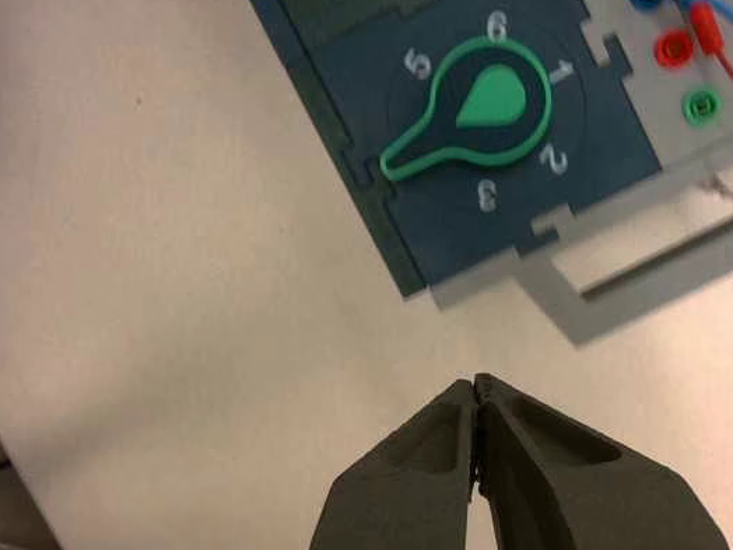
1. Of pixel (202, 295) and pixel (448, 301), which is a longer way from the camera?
pixel (202, 295)
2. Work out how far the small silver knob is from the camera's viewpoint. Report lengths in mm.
no small silver knob visible
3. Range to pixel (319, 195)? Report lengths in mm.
324 mm
